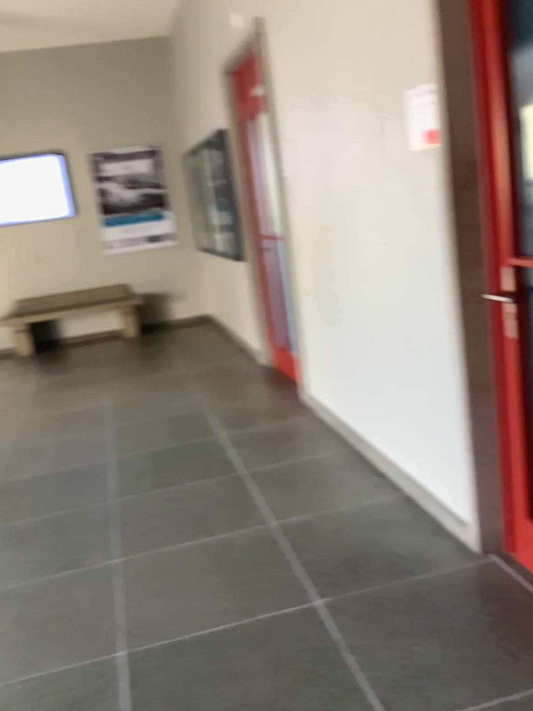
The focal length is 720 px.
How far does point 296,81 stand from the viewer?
383cm

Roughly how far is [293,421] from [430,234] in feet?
6.96

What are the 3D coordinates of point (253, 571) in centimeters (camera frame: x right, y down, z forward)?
(-5, 84, 278)

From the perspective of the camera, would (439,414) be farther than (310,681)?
Yes

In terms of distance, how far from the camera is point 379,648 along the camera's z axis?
2.22 meters

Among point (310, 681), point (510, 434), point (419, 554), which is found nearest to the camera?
point (310, 681)

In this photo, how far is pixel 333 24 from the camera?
3.21m

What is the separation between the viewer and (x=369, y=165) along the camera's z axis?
122 inches

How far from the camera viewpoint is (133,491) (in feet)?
12.2

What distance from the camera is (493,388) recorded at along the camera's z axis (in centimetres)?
254

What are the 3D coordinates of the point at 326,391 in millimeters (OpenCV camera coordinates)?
(362, 216, 4326)

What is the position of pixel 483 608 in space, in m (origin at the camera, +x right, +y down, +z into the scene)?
(0.71, 0.83, 2.36)

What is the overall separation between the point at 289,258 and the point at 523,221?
249cm

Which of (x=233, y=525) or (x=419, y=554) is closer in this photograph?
(x=419, y=554)

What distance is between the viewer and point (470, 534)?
2750 mm

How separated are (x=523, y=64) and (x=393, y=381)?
1.47m

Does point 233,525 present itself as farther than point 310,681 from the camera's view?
Yes

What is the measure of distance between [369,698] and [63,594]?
1.33m

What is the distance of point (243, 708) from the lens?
6.71ft

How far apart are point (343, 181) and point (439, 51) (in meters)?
1.14

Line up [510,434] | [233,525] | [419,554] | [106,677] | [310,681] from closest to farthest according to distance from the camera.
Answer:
[310,681] → [106,677] → [510,434] → [419,554] → [233,525]

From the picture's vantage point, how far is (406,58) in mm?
2573

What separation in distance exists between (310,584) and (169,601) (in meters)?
0.52
